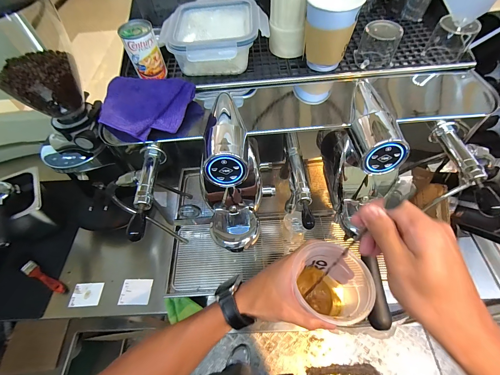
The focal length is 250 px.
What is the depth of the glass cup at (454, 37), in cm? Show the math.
Opposite edges: (421, 54), (479, 22)
Physical size ≈ 11.7 cm
Size in pixels = √((479 - 421)² + (54 - 22)²) = 66 px
Distance from the camera = focal length × physical size / size in pixels = 250 × 11.7 / 66 = 44.3 cm
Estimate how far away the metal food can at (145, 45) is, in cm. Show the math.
Opposite edges: (131, 19), (154, 79)
Physical size ≈ 10.6 cm
Size in pixels = √((154 - 131)² + (79 - 19)²) = 64 px
Distance from the camera = focal length × physical size / size in pixels = 250 × 10.6 / 64 = 41.4 cm
